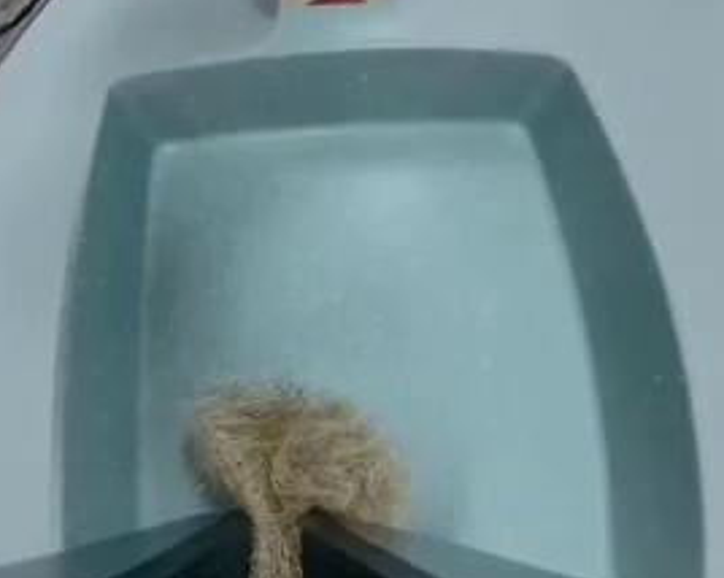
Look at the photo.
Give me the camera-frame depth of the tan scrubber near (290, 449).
10.4cm
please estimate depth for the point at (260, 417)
10.8cm
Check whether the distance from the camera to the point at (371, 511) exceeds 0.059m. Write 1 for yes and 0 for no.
1
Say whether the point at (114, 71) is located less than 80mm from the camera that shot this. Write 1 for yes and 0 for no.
0
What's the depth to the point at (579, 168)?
12.8cm
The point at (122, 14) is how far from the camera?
16.4cm
